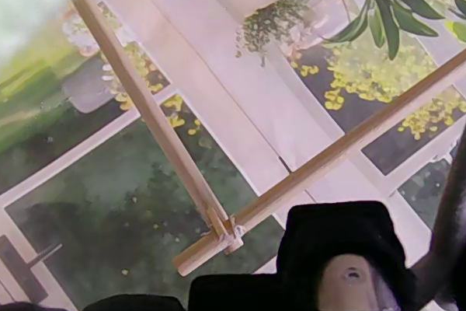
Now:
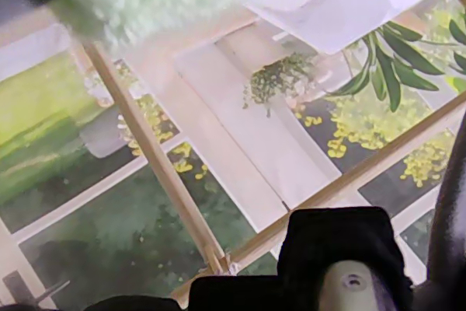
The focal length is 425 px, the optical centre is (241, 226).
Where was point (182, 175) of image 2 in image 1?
[175, 129]
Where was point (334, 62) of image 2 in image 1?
[331, 5]
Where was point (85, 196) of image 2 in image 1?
[72, 154]
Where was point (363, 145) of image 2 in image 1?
[361, 96]
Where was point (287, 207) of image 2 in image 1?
[286, 166]
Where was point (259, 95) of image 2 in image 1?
[252, 42]
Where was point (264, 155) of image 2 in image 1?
[259, 107]
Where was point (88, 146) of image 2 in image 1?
[72, 100]
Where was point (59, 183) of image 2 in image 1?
[43, 142]
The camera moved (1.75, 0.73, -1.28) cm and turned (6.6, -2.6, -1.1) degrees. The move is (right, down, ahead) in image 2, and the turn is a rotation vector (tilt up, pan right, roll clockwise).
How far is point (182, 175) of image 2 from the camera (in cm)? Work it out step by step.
Same point in image 1: (175, 129)
Lens distortion: small
Corrected for the turn = (175, 129) rotated by (-6.6, 2.6, 1.1) degrees = (197, 179)
Shift in x = 197 - 182 = 15 px
Pixels from centre = 197 - 241 = -44 px
Depth = (focal length * move right - pixels from centre * move ahead) / shift = (425 * 1.75 - (-44) * (-1.28)) / 15 = (743.75 - 56.32) / 15 = 687.43 / 15 = 45.8 cm
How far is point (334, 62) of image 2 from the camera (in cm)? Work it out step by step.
Same point in image 1: (331, 5)
Lens distortion: small
Corrected for the turn = (331, 5) rotated by (-6.6, 2.6, 1.1) degrees = (350, 64)
Shift in x = 350 - 334 = 16 px
Pixels from centre = 350 - 241 = 109 px
Depth = (focal length * move right - pixels from centre * move ahead) / shift = (425 * 1.75 - 109 * (-1.28)) / 16 = (743.75 - (-139.52)) / 16 = 883.27 / 16 = 55.2 cm
